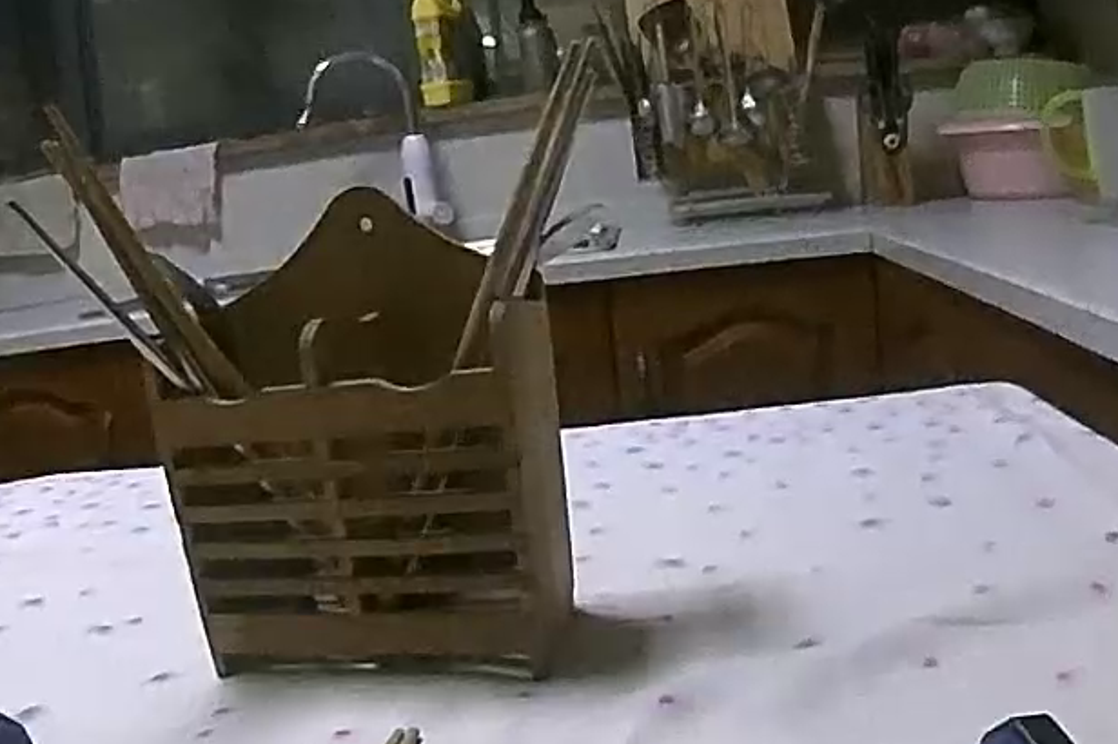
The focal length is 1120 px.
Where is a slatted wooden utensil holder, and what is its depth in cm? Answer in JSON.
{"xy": [356, 521], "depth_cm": 40.8}
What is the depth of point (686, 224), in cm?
181.8
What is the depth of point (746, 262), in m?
1.424
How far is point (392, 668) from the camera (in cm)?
42.3
